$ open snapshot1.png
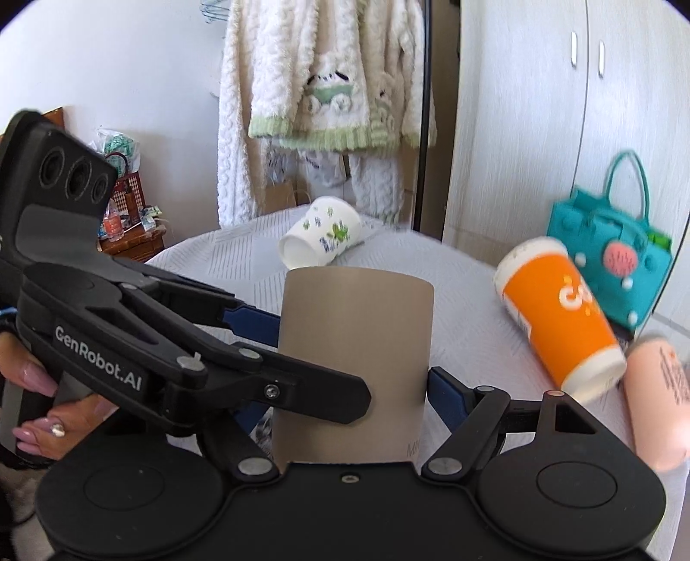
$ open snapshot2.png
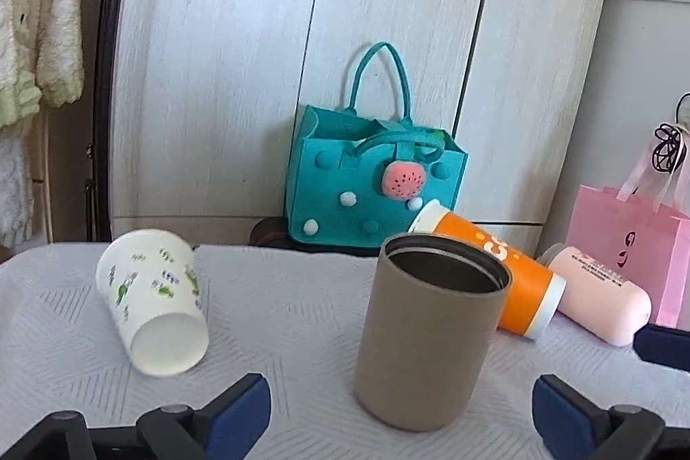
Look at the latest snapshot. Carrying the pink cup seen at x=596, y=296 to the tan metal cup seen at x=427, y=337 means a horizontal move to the left in the frame.
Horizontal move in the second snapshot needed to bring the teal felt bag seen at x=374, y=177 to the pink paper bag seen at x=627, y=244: right.
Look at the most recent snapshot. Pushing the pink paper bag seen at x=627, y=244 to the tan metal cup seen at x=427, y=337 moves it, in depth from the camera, closer
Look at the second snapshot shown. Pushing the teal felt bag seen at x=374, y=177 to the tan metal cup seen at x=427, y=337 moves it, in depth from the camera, closer
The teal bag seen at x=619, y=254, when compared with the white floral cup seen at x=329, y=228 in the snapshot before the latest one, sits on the right.
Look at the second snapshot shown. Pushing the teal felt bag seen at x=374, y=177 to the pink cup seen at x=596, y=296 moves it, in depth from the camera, closer
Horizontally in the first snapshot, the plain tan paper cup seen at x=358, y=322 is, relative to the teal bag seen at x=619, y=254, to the left.
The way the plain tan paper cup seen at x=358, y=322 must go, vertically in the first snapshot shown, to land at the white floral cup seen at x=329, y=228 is up.
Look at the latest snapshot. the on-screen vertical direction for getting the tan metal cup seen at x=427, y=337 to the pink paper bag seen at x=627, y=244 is up
